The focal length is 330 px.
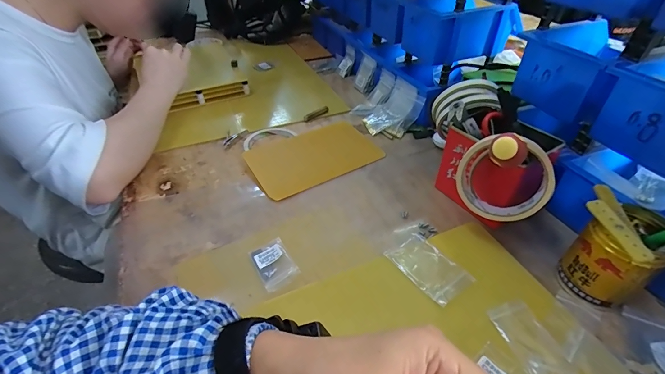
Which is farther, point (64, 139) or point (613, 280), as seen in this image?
point (64, 139)

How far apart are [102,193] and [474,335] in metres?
0.46

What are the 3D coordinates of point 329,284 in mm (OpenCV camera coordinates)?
(-4, 104, 350)

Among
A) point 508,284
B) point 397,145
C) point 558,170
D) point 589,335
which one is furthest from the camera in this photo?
point 397,145

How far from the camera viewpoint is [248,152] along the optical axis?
1.700 ft

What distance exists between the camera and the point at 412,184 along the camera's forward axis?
0.47 metres

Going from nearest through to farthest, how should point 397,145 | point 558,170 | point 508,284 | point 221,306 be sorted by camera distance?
point 221,306 < point 508,284 < point 558,170 < point 397,145

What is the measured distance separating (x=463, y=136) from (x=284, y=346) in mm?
322

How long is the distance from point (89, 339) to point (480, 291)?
336 millimetres

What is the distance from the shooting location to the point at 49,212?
2.094 feet

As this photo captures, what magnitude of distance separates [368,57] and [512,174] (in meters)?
0.45

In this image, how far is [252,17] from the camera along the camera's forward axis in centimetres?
94.9

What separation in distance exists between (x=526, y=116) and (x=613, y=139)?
159mm

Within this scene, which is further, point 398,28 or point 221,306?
point 398,28

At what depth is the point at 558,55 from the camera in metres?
0.37

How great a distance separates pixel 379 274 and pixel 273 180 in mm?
201

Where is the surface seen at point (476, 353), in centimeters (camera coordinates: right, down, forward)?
(12.9, 14.9, 29.2)

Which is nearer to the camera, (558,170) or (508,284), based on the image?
(508,284)

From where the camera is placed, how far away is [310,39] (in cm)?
93.7

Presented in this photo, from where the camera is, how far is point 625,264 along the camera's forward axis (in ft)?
0.94

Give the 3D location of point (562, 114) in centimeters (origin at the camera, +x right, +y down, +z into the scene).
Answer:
(27.2, -8.6, 38.7)

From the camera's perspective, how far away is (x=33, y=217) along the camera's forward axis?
25.36 inches

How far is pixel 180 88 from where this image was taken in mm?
610
